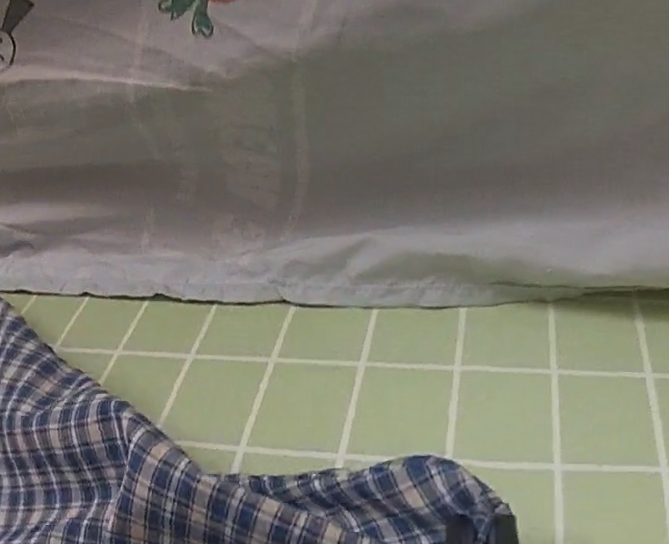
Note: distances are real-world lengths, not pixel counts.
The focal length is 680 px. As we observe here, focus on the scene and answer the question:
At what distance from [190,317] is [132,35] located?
0.423ft

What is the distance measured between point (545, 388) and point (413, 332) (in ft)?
0.201

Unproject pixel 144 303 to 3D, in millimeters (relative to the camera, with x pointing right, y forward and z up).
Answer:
(-94, 325, -13)

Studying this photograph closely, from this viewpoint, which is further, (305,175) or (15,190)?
(15,190)

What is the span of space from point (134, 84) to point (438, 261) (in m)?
0.153

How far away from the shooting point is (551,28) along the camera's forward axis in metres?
0.217

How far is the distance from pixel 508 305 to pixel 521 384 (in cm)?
4.6

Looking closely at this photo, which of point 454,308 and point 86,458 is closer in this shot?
point 86,458

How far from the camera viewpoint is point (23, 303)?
34.4 cm

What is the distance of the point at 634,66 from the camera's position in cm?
21.6

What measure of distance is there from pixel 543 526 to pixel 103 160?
251 millimetres

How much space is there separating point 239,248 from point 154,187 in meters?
0.051

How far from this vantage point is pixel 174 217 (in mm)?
321

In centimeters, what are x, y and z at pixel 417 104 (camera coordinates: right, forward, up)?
(2.9, 25.1, 6.4)

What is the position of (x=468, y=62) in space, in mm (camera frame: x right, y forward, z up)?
(45, 234, 76)

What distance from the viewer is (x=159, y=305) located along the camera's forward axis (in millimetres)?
322

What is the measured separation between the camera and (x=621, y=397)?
23.7 centimetres

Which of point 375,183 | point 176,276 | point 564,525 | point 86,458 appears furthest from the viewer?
point 176,276

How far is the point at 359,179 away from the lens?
28.0cm

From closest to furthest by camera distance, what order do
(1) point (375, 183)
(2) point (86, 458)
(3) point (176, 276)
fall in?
(2) point (86, 458), (1) point (375, 183), (3) point (176, 276)

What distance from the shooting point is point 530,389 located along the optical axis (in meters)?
0.246

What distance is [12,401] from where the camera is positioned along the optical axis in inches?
9.86

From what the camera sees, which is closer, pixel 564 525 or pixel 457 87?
pixel 564 525
